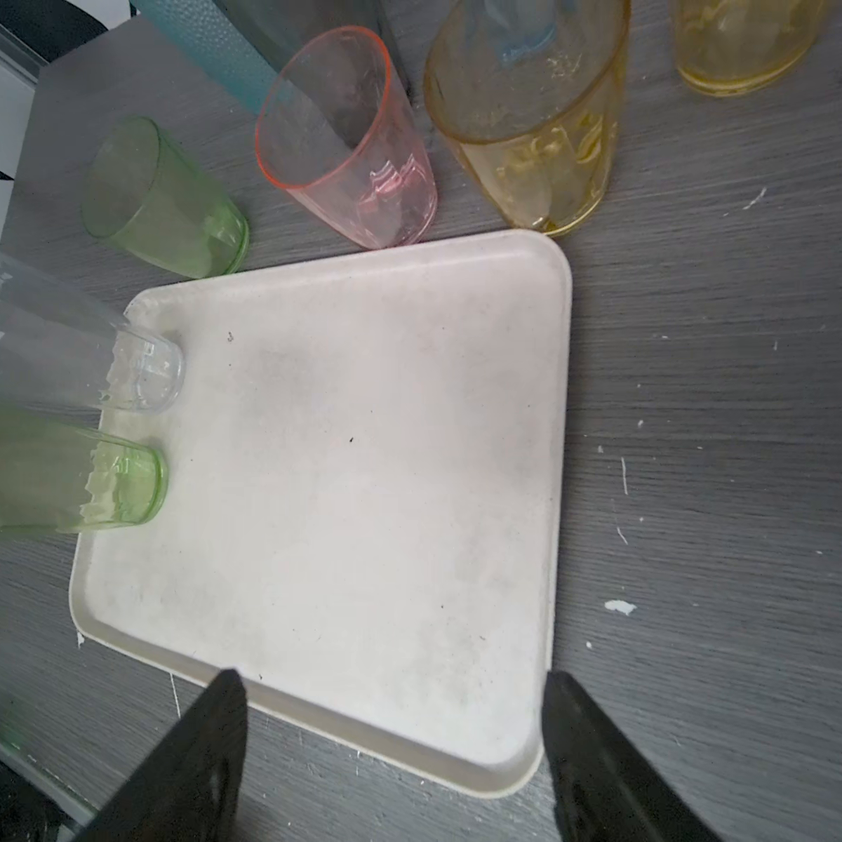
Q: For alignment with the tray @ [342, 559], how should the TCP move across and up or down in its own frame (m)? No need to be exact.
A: To line the gripper up with the tray @ [342, 559] in its own frame, it should move 0.04 m left and 0.11 m down.
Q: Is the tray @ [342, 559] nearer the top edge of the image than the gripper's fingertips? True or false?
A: True.
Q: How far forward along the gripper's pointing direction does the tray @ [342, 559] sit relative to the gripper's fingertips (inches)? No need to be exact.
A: About 6 in along the axis.
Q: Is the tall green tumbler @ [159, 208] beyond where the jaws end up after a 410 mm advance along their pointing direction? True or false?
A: False.
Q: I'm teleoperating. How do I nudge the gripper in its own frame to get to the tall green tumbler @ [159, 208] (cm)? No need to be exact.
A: You'd move 16 cm left, 7 cm up and 27 cm forward.
